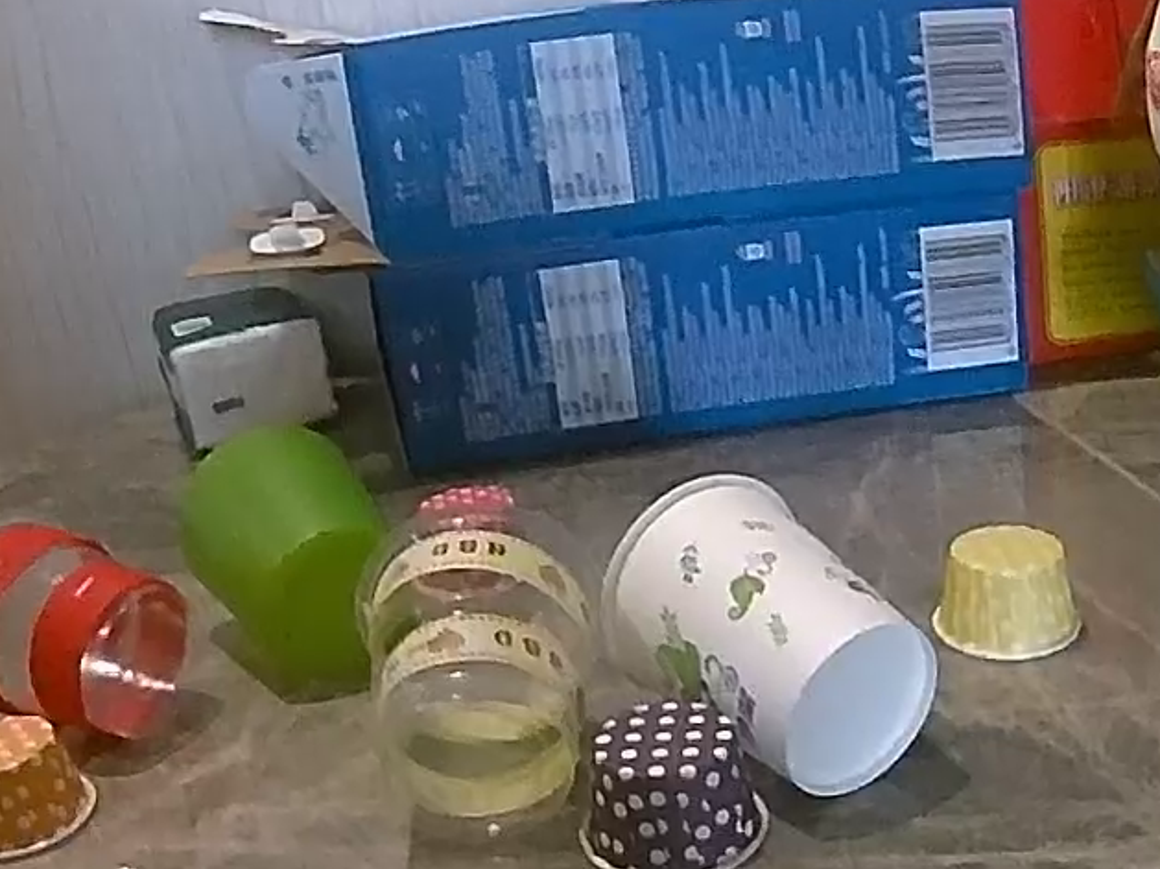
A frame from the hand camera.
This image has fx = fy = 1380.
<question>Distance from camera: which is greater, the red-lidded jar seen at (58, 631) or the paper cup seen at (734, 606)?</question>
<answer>The red-lidded jar is the more distant one.</answer>
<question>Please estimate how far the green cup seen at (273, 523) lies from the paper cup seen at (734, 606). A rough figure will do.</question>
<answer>Straight line: 17 cm.</answer>
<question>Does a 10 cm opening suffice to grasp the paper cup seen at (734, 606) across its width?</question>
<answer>Yes</answer>
